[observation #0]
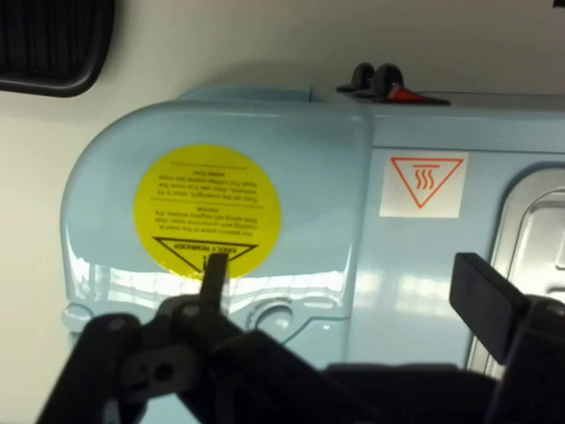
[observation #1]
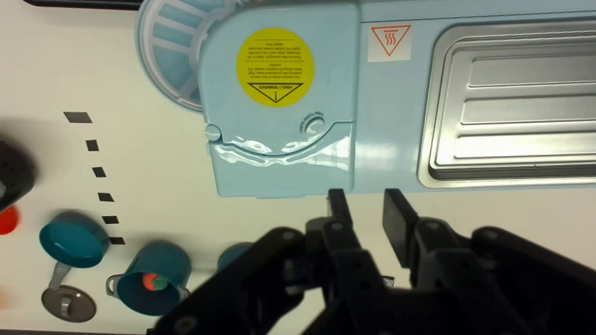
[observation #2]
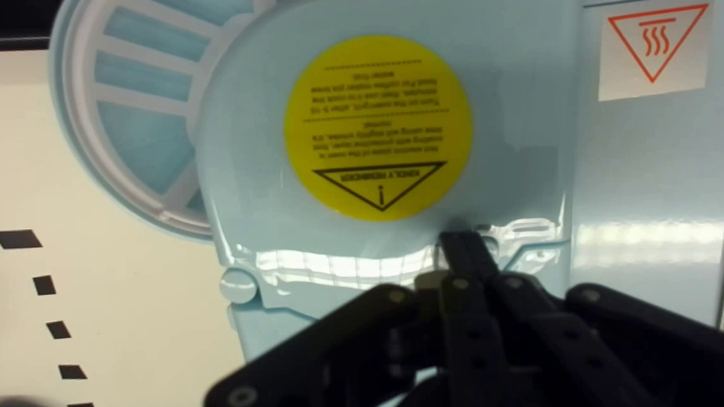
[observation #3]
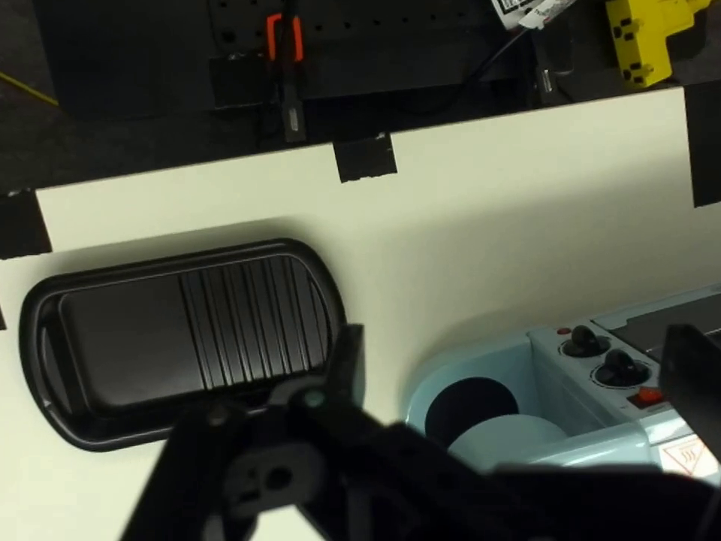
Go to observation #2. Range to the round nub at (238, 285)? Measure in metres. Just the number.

0.198

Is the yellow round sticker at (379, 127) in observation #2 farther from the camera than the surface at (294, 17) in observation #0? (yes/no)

No

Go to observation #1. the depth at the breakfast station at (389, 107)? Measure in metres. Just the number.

0.306

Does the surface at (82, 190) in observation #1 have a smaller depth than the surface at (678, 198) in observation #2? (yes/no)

No

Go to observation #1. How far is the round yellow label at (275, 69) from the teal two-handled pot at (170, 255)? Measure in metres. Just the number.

0.498

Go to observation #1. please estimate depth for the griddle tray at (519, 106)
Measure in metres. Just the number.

0.311

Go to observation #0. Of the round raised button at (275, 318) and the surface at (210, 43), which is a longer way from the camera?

surface at (210, 43)

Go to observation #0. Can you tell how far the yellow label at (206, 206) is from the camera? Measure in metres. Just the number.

0.196

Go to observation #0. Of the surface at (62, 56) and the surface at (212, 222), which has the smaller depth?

surface at (212, 222)

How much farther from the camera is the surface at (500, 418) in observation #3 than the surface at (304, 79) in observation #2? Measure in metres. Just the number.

0.220

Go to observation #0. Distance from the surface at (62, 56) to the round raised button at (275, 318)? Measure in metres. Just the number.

0.296

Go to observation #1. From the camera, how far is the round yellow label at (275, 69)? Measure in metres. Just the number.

0.294

